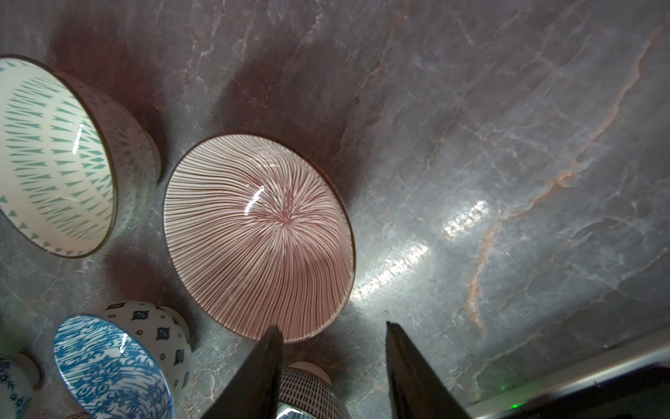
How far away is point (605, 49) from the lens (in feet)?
0.40

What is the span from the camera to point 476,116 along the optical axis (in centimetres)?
14.3

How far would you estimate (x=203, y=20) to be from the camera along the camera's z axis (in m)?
0.16

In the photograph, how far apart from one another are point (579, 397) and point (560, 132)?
19.1 cm

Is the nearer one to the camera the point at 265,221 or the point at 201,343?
the point at 265,221

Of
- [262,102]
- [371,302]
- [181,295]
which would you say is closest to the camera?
[262,102]

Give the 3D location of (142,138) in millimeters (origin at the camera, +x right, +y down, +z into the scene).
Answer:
(-131, -43, 164)

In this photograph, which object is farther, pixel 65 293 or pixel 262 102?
pixel 65 293

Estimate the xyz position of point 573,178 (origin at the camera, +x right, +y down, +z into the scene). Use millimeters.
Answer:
(145, -15, 140)

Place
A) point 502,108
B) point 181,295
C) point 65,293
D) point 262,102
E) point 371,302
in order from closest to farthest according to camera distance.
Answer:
point 502,108 → point 262,102 → point 371,302 → point 181,295 → point 65,293

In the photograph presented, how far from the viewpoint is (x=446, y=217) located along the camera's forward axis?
0.16 metres

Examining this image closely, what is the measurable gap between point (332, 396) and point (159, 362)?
13.1 centimetres

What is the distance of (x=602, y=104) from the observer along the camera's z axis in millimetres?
128

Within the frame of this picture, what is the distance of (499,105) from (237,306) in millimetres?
199

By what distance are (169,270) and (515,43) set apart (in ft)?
1.01

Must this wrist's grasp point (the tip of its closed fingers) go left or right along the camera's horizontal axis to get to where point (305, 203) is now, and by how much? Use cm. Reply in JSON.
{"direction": "left", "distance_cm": 1.9}

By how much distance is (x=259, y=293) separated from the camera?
0.16 m

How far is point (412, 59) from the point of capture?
14.2cm

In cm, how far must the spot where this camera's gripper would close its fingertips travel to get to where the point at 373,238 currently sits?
9.0

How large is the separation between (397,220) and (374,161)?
4.2 centimetres

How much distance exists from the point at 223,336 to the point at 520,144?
282mm

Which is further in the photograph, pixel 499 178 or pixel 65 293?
pixel 65 293

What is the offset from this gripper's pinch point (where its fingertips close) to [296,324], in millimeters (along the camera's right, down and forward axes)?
(-22, 17, 49)

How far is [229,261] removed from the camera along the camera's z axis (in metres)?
0.16

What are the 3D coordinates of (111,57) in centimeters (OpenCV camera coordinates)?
(-17.3, -10.8, 18.5)

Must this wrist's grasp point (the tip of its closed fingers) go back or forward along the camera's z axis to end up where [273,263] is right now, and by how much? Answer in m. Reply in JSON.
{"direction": "forward", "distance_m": 0.081}

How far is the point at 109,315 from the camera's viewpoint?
178 millimetres
